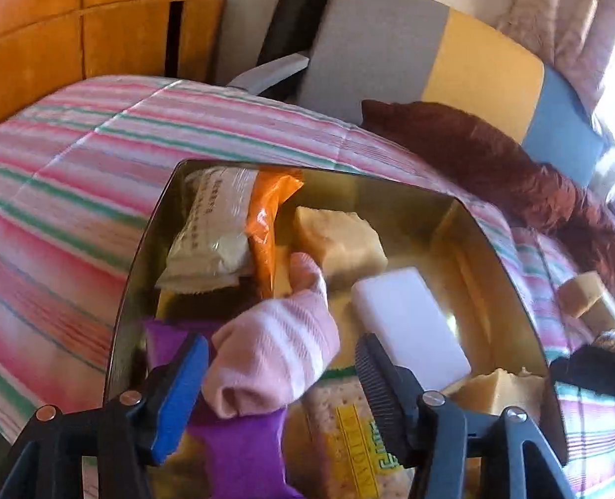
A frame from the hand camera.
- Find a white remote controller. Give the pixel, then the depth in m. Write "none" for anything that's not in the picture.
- none
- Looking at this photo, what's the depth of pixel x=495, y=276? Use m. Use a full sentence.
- Seen from the camera, pixel x=495, y=276 lies at a depth of 0.234 m.
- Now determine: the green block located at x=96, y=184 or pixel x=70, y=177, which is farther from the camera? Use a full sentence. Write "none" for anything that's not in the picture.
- none
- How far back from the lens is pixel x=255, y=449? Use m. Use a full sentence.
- Pixel x=255, y=449 is at a depth of 0.120 m.
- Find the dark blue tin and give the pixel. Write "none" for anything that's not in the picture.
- none
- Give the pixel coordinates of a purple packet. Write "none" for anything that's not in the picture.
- x=246, y=466
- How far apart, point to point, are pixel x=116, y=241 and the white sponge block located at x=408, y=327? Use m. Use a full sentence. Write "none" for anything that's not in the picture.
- The vector from pixel x=116, y=241 to the white sponge block located at x=408, y=327 has a length of 0.234 m.
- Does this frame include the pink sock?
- Yes.
